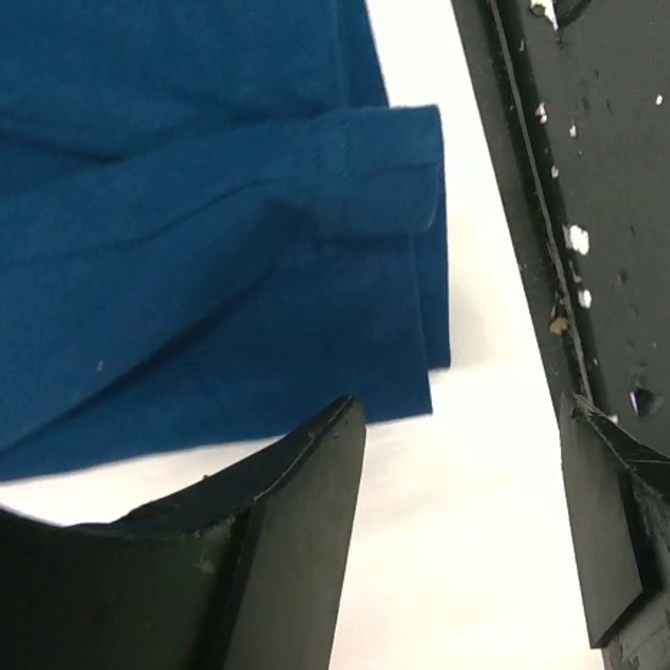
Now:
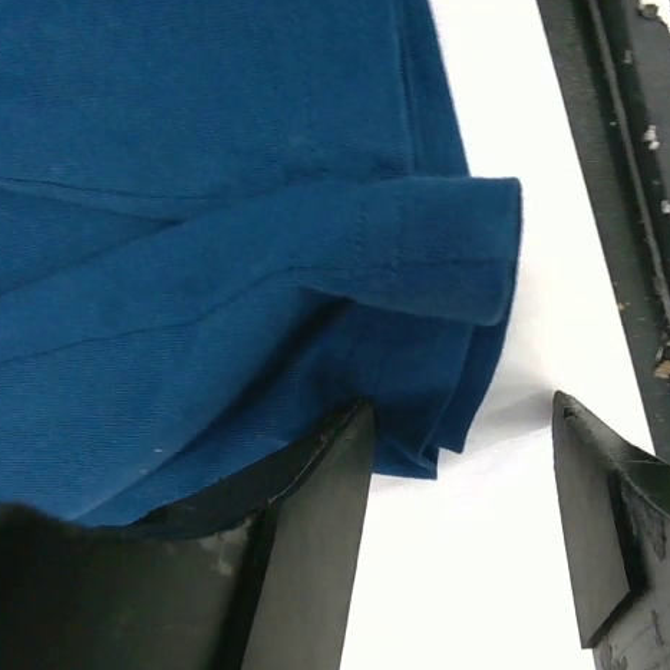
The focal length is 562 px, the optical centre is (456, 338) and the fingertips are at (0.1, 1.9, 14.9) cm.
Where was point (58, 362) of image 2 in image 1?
out of view
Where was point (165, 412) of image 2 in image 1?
[118, 328]
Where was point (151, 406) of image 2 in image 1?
[102, 323]
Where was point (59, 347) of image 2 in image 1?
out of view
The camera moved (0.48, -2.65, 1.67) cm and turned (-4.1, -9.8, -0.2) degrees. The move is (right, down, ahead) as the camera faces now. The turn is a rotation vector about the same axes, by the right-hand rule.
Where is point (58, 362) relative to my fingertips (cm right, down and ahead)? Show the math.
Same point in image 1: out of view, so can't triangulate
Depth by eye ≈ 13.0 cm
Right of the camera = (x - centre x) × depth / focal length = (58 - 456) × 13.0 / 562 = -9.2 cm
Down from the camera = (y - centre y) × depth / focal length = (362 - 338) × 13.0 / 562 = 0.6 cm
From the fingertips = (right, down, depth) - fingertips = (-9.2, 0.6, 13.0) - (0.1, 1.9, 14.9) = (-9.3, -1.3, -1.9) cm
Would closing now pinch that exact spot? no
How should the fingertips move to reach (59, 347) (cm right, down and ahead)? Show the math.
Same point in image 1: out of view, so can't triangulate
Depth by eye ≈ 13.0 cm
Right of the camera = (x - centre x) × depth / focal length = (59 - 456) × 13.0 / 562 = -9.2 cm
Down from the camera = (y - centre y) × depth / focal length = (347 - 338) × 13.0 / 562 = 0.2 cm
From the fingertips = (right, down, depth) - fingertips = (-9.2, 0.2, 13.0) - (0.1, 1.9, 14.9) = (-9.3, -1.7, -1.9) cm
Would closing now pinch that exact spot? no
